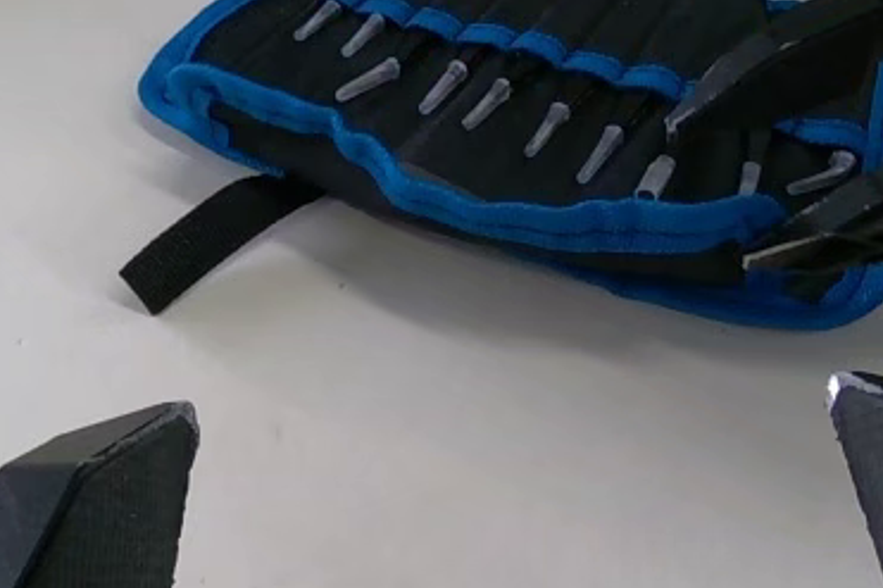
* **the thin black strap near <251, 205> width (real):** 1.5 centimeters
* **the thin black strap near <251, 205> depth estimate:** 23.3 centimeters
